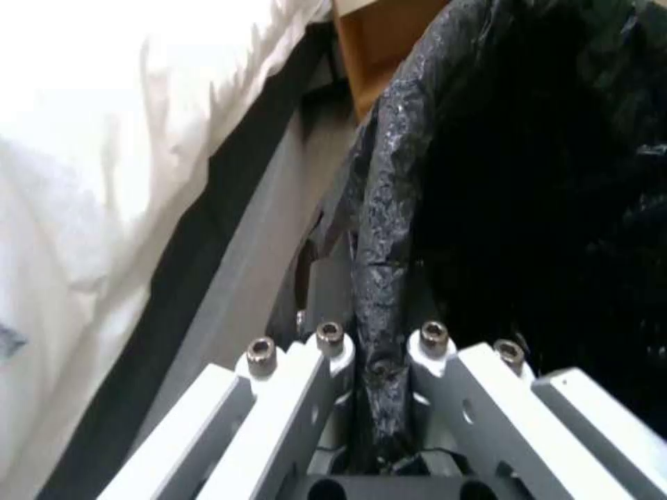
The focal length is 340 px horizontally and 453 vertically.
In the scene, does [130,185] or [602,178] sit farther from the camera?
[130,185]

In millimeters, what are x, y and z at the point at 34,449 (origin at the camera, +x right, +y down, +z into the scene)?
(-232, 114, 257)

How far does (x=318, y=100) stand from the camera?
1.467 meters

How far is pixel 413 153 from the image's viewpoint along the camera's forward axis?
111 millimetres

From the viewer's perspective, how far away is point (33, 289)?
248 millimetres

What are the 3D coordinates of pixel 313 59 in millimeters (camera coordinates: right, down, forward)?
(-69, -441, 1034)

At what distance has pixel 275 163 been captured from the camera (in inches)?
28.76

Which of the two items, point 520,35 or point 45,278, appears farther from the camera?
point 45,278

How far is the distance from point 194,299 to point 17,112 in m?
0.262

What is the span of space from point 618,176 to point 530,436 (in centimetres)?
15.2

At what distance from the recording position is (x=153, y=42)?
37.7 centimetres

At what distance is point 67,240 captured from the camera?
27.6 centimetres

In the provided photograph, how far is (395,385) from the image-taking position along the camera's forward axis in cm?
9.4

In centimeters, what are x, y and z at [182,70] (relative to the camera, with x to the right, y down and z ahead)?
(-18.7, -16.5, 40.9)

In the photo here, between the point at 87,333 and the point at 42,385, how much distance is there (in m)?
0.055

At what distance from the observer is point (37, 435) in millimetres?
259

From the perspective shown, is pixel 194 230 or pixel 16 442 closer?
pixel 16 442

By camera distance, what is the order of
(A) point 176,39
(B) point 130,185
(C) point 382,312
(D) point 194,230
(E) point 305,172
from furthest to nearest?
(E) point 305,172
(D) point 194,230
(A) point 176,39
(B) point 130,185
(C) point 382,312

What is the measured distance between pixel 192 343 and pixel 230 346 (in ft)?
0.194

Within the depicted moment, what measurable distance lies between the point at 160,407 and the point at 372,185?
0.397 meters

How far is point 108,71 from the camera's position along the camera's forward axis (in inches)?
12.86

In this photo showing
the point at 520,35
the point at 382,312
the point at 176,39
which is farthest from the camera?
the point at 176,39

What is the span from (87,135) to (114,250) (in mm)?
81
